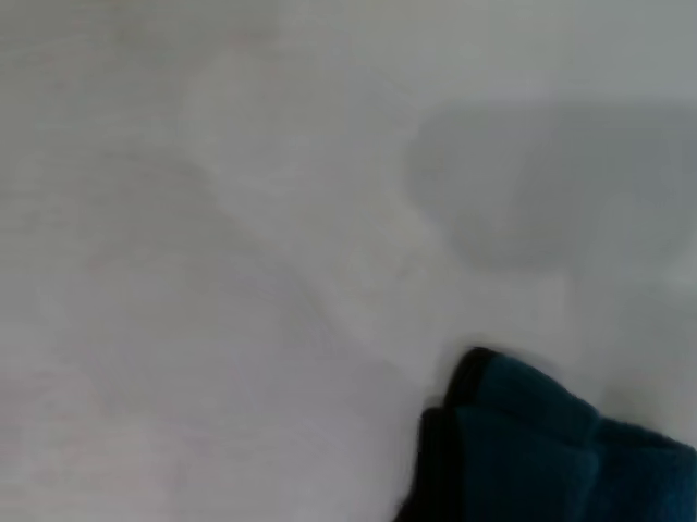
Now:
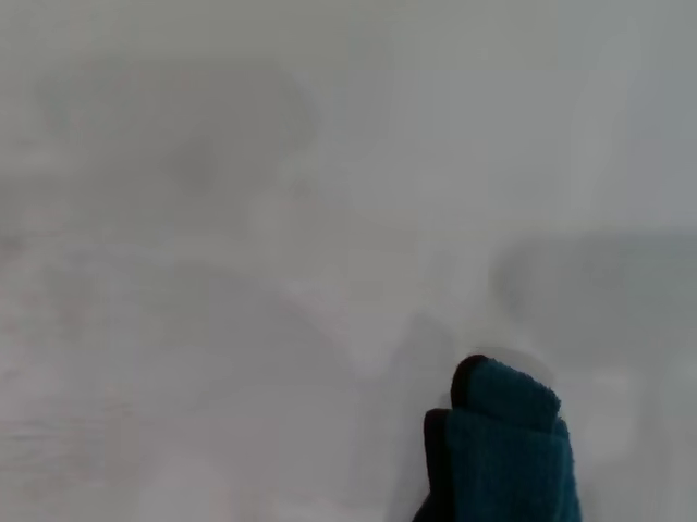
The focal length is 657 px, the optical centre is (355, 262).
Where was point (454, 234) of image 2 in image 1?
[431, 117]
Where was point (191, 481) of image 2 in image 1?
[117, 420]
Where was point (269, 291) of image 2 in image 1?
[205, 189]
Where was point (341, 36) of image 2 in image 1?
out of view
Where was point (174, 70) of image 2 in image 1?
out of view
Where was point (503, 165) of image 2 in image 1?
[490, 31]
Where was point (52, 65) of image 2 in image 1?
out of view
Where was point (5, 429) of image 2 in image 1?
out of view
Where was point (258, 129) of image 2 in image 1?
out of view
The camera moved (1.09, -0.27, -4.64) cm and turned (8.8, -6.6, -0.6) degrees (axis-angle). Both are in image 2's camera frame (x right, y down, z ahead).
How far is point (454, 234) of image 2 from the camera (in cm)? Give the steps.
Match in image 1: (431, 117)
Lens distortion: small
Corrected for the turn = (431, 117) rotated by (-8.8, 6.6, 0.6) degrees = (508, 220)
Disparity in x = 508 - 454 = 54 px
Pixels from centre = 508 - 355 = 153 px
Depth = (focal length * move right - pixels from centre * move ahead) / disparity = (657 * 1.09 - 153 * (-4.64)) / 54 = (716.13 - (-709.92)) / 54 = 1426.05 / 54 = 26.4 cm
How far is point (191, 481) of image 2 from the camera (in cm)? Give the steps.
Match in image 1: (117, 420)
Lens distortion: small
Corrected for the turn = (117, 420) rotated by (-8.8, 6.6, 0.6) degrees = (188, 522)
Disparity in y = 522 - 481 = 41 px
Pixels from centre = 522 - 262 = 260 px
Depth = (focal length * move down - pixels from centre * move ahead) / disparity = (657 * (-0.27) - 260 * (-4.64)) / 41 = (-177.39 - (-1206.4)) / 41 = 1029.01 / 41 = 25.1 cm
